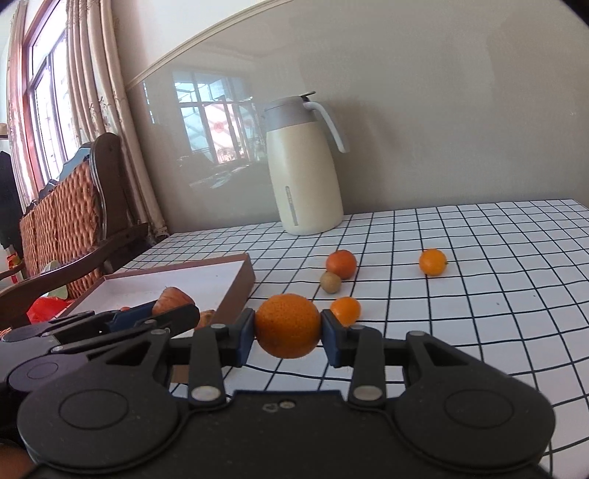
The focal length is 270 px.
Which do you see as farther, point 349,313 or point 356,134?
point 356,134

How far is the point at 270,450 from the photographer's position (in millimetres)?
41

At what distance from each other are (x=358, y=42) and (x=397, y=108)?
17.4 centimetres

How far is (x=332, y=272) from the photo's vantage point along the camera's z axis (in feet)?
1.11

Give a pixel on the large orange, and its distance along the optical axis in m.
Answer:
(288,325), 0.118 m

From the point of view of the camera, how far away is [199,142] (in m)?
0.70

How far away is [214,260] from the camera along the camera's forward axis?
421 mm

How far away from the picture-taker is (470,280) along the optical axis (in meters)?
0.28

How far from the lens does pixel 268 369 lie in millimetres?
246

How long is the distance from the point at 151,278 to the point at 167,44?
713mm

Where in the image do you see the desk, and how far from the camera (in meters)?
[479, 295], 0.252 meters

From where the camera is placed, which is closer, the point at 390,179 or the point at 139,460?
the point at 139,460

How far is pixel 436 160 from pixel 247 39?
0.53 metres

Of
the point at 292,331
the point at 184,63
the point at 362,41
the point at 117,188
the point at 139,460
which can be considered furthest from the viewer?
the point at 117,188

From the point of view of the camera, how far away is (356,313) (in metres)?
0.27

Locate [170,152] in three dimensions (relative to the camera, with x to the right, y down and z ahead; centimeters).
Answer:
(-36.3, -30.3, 75.8)

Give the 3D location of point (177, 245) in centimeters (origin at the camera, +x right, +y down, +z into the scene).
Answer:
(-30.2, -1.5, 70.4)

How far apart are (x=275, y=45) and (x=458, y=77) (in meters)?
0.42

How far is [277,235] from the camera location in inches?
23.01
